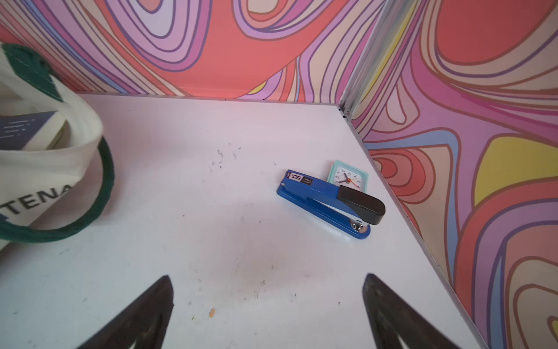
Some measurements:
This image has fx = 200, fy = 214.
Q: would 40 cm of forward travel leave the gripper short of the small clock
Format: JSON
A: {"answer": false}
Q: Distance from the end of the fingers to the blue stapler, please. Report lengths in centimeters. Format: JSON
A: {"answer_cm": 20.5}
Q: For the next grasp on the small clock, shift left or shift right? Format: JSON
A: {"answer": "right"}
